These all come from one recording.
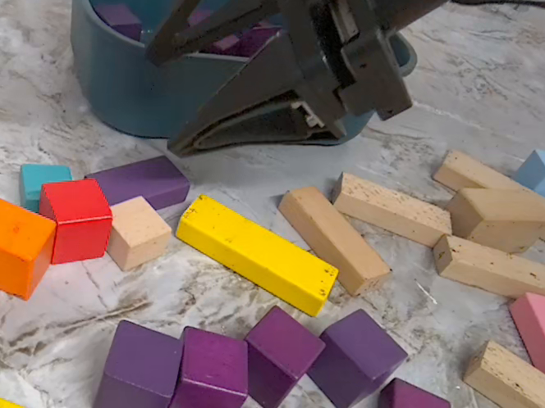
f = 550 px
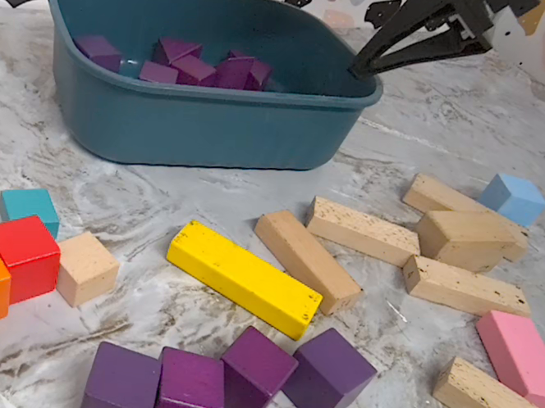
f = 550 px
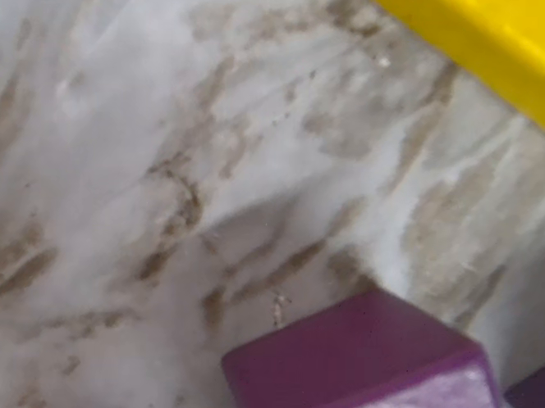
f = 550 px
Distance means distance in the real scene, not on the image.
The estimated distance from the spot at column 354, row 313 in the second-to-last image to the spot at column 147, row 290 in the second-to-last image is 132mm.
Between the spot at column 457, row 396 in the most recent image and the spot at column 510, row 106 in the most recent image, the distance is 45mm.
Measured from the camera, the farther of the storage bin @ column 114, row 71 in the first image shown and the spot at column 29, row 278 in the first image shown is the storage bin @ column 114, row 71 in the first image shown.
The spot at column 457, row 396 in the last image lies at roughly 78mm from the camera.
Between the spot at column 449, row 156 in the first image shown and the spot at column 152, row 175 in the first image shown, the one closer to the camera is the spot at column 152, row 175 in the first image shown.
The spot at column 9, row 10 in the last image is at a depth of 81mm.
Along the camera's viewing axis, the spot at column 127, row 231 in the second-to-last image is 338mm out.
